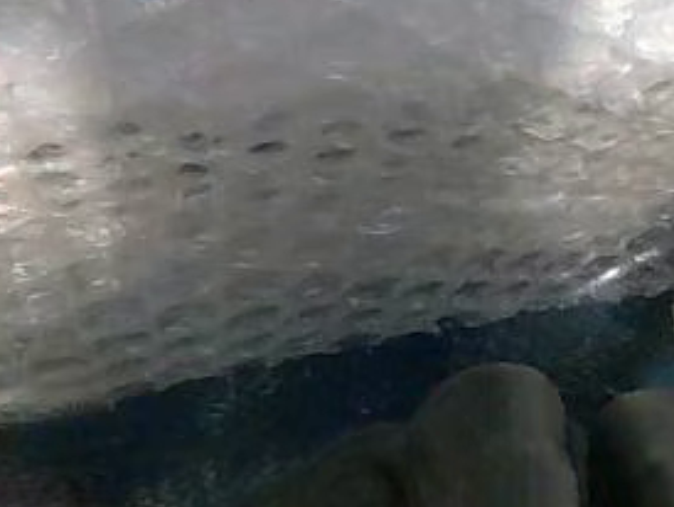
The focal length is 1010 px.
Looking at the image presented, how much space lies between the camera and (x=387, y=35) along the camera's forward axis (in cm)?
10.1

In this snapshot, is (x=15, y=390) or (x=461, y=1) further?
(x=15, y=390)

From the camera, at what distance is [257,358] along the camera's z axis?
16.2 centimetres

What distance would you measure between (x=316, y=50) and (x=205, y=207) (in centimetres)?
2.8

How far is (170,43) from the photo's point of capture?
9.6cm

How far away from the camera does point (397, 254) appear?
0.143 m

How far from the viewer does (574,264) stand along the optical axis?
160 mm

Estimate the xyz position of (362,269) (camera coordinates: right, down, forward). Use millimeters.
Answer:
(4, 2, 144)

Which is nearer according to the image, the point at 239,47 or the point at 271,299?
the point at 239,47

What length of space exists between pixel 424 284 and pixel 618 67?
0.050 m

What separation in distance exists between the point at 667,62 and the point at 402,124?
0.033 meters

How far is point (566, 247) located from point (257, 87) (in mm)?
67

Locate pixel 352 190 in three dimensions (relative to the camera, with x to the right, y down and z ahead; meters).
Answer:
(0.002, -0.008, 0.125)

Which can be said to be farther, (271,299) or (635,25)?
(271,299)

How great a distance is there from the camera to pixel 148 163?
0.110m

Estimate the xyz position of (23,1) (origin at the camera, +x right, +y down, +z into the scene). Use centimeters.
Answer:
(-2.5, -2.1, 8.8)

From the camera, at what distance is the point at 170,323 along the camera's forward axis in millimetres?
144

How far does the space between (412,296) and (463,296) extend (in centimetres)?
1.0

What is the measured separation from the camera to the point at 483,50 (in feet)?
0.351

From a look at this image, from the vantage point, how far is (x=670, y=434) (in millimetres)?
75
